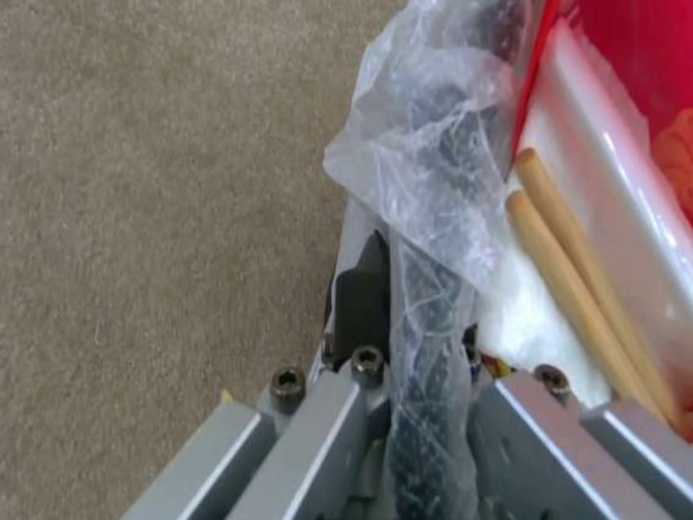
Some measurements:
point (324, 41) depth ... 42.6 centimetres
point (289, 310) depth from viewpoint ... 35.0 centimetres
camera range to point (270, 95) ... 39.1 centimetres
